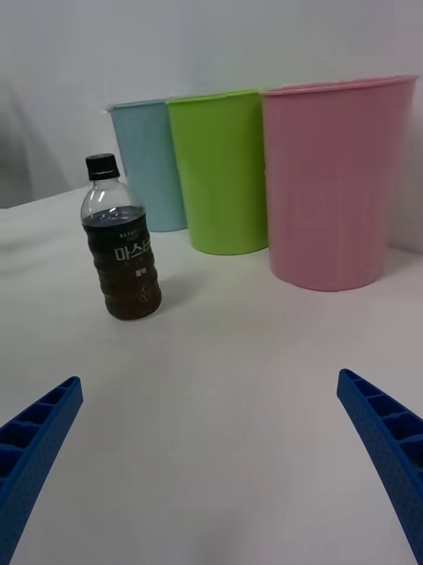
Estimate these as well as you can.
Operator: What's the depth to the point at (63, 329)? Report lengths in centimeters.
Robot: 40.9 cm.
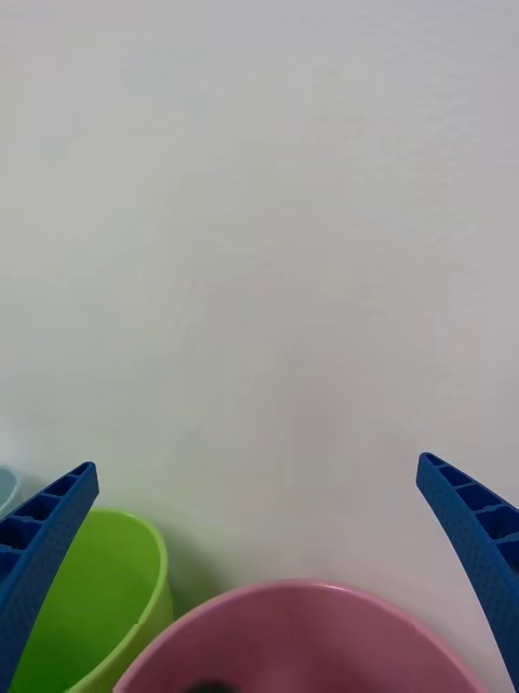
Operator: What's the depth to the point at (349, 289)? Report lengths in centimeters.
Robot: 21.4 cm.
